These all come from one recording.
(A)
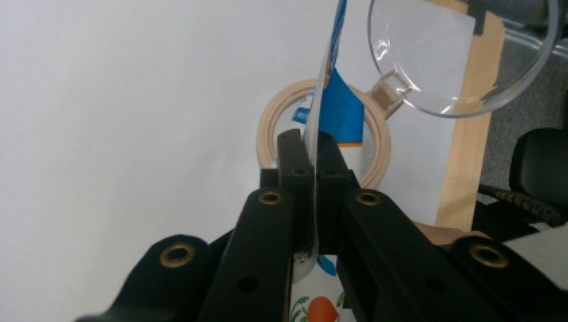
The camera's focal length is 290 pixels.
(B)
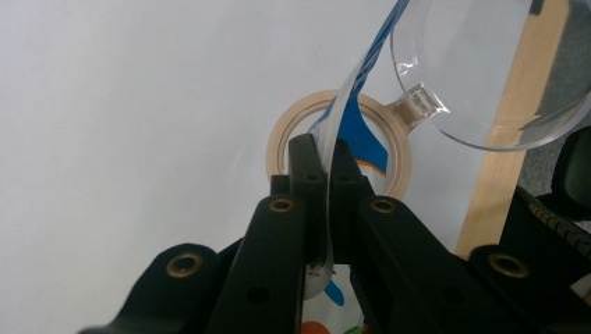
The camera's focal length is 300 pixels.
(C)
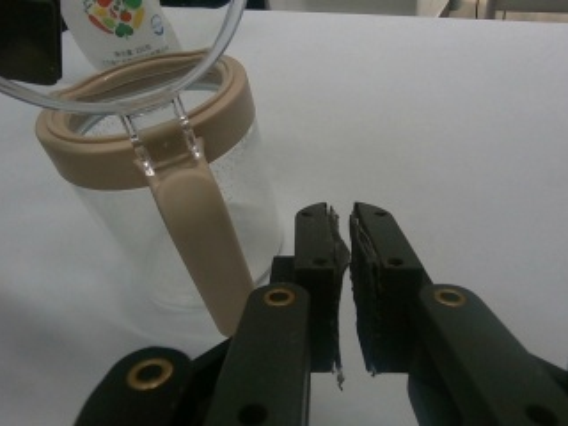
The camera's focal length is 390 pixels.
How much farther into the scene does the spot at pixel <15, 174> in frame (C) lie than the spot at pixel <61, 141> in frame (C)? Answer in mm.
It's 172 mm farther away.

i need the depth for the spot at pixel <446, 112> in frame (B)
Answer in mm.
It's about 145 mm away.

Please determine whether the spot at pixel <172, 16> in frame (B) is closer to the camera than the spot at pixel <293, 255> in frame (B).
No.

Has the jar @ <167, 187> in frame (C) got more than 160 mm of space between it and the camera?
No.

